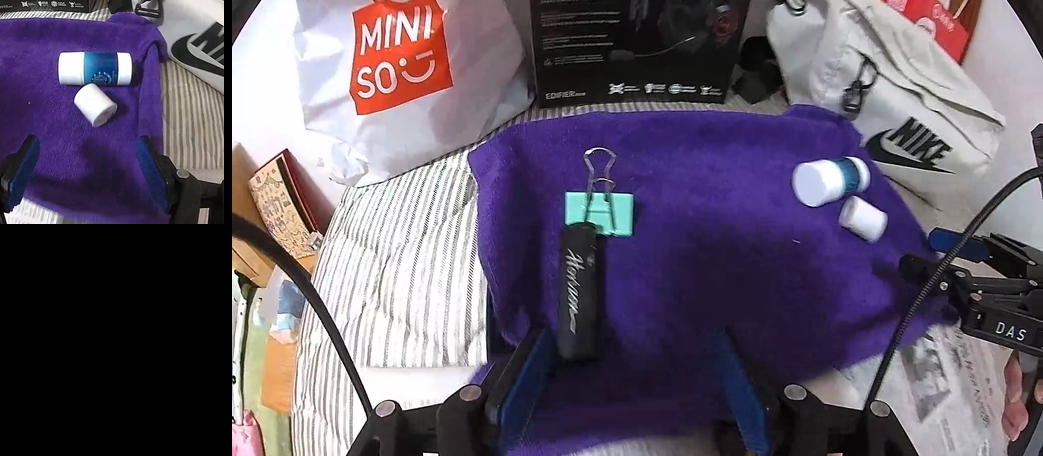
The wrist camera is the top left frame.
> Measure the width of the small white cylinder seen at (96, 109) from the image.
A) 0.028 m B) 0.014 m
A
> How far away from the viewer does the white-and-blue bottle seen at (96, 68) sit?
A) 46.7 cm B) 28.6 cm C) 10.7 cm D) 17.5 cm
D
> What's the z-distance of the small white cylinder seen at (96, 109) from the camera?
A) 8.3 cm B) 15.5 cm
B
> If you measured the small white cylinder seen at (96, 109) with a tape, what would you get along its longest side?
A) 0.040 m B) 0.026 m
A
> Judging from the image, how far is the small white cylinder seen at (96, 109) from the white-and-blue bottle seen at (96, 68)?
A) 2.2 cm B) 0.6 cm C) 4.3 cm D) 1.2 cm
C
